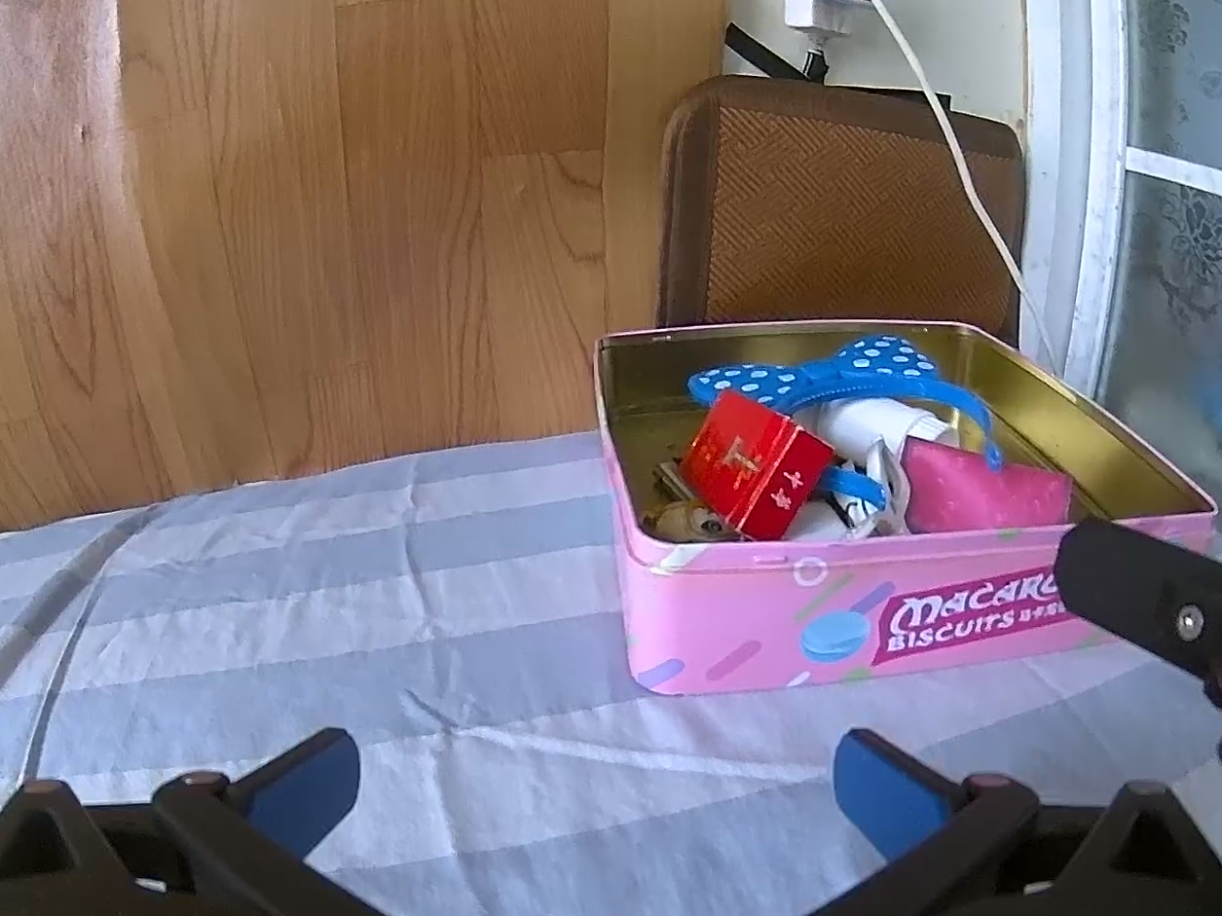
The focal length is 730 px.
Input: Ignore everything else; how wide is the red box? (Unit: mm) Digits only.
Output: 56
Input: Need the farther of the pink biscuit tin and the blue dotted bow headband from the camera.
Output: blue dotted bow headband
Input: Tell me the distance from the camera to the blue-and-white striped cloth. (Unit: mm) Digits only.
Output: 348
Input: Please report the distance between the lens and the pink packet. (Unit: mm) Digits only.
Output: 334
